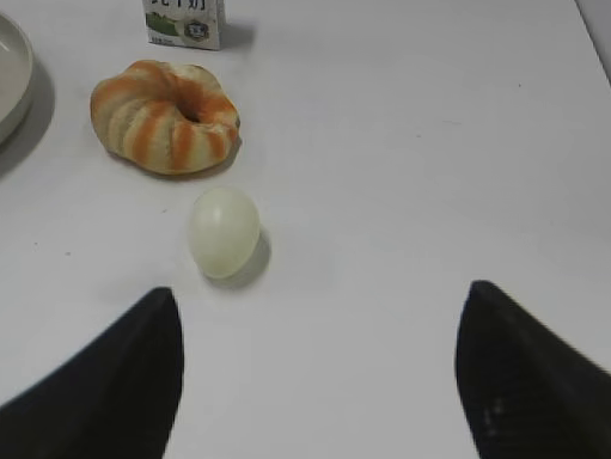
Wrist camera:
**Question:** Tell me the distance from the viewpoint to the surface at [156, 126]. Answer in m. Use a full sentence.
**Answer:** Relative to the camera, the surface at [156, 126] sits at a depth of 0.415 metres.

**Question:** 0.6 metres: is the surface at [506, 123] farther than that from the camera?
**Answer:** no

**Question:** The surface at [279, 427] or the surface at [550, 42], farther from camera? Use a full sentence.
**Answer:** Depth comparison of the surface at [279, 427] and the surface at [550, 42]: the farther is the surface at [550, 42].

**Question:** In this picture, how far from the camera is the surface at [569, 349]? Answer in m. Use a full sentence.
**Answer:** The surface at [569, 349] sits 0.094 metres from the camera.

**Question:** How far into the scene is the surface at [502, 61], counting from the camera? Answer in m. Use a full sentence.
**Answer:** From where the picture was taken, the surface at [502, 61] is about 0.533 metres away.

